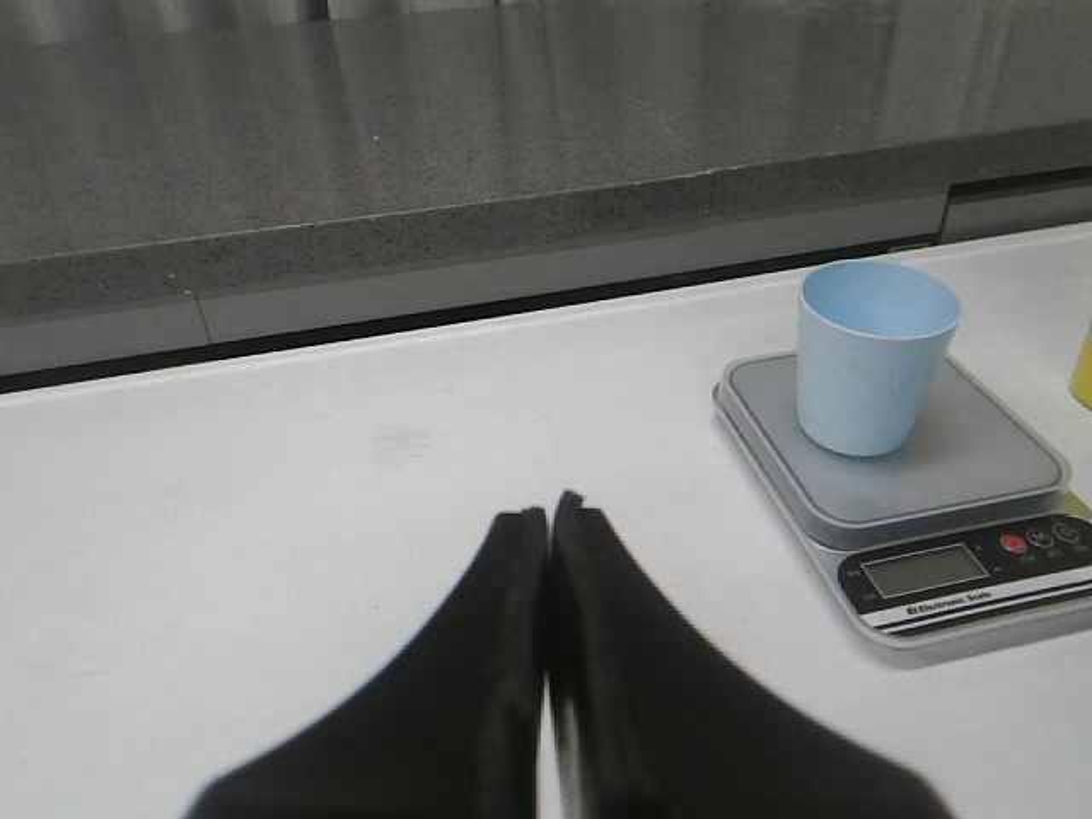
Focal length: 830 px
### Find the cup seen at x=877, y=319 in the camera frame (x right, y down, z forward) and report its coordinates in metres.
0.178, -0.028, 0.452

